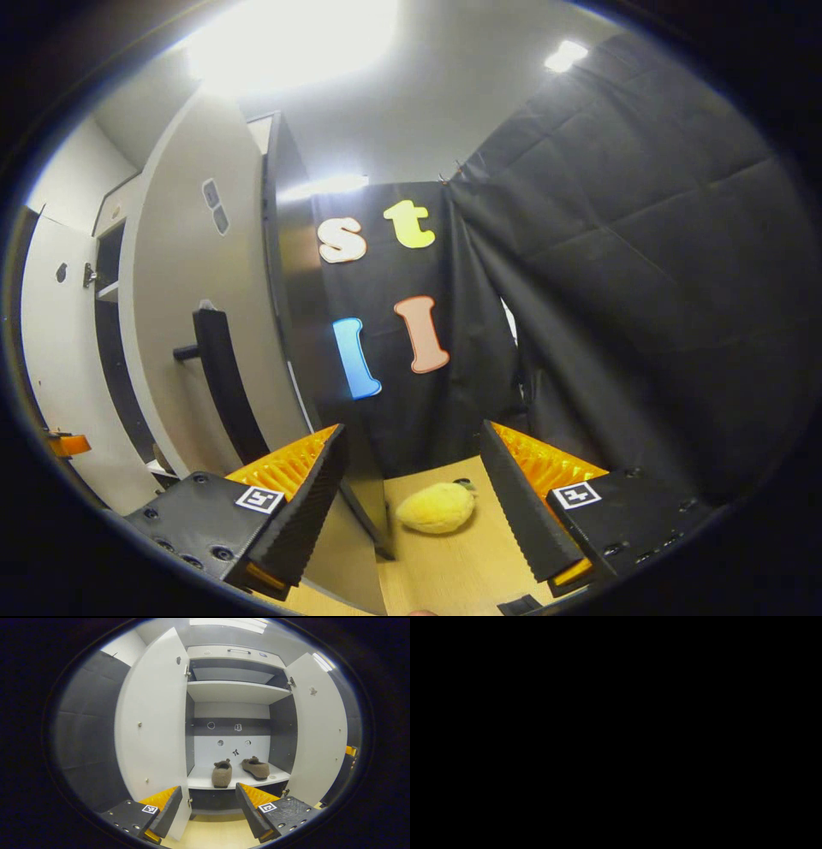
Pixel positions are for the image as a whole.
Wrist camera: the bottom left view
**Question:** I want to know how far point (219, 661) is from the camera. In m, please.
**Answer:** 0.373 m

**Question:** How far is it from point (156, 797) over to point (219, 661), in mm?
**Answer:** 589 mm

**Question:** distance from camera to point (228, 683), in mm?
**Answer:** 349 mm

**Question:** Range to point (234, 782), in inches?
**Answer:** 15.9 in

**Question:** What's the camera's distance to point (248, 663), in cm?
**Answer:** 36.6 cm

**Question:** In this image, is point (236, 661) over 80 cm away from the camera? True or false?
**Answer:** false

